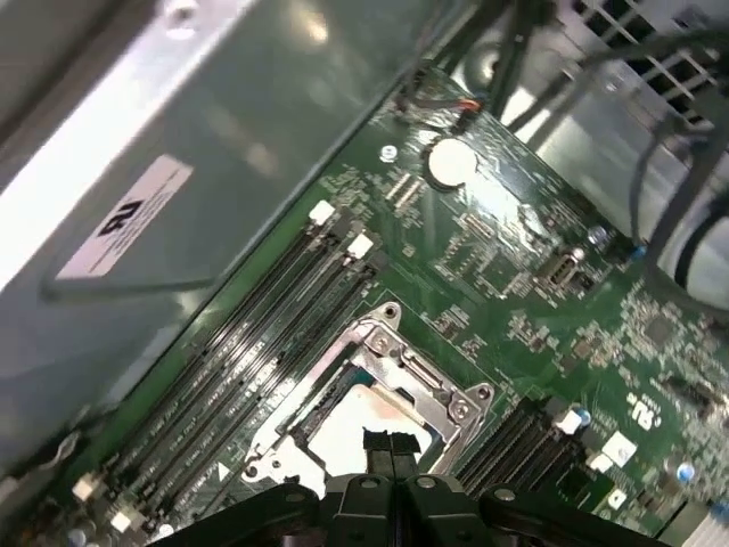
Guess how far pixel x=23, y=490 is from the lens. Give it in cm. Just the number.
17.1

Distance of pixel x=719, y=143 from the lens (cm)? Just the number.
13.6

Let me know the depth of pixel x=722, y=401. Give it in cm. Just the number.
20.9

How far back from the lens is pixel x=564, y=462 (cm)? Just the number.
20.0

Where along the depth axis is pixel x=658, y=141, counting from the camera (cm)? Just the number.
21.8

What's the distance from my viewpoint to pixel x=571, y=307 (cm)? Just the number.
20.5

